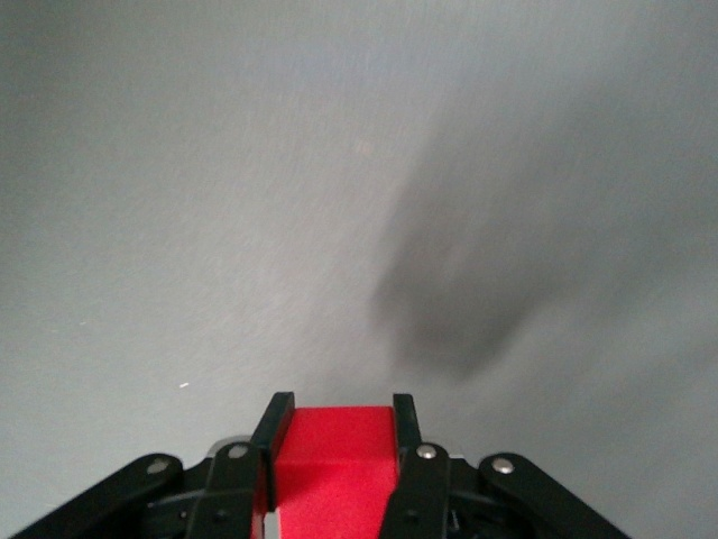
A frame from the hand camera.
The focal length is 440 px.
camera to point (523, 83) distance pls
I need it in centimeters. 16.3 centimeters
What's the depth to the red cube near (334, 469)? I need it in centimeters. 11.4 centimeters
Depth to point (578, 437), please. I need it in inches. 7.8 inches
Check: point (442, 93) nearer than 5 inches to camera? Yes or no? no
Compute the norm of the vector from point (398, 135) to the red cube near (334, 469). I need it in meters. 0.126 meters
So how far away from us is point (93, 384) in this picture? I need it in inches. 9.3 inches
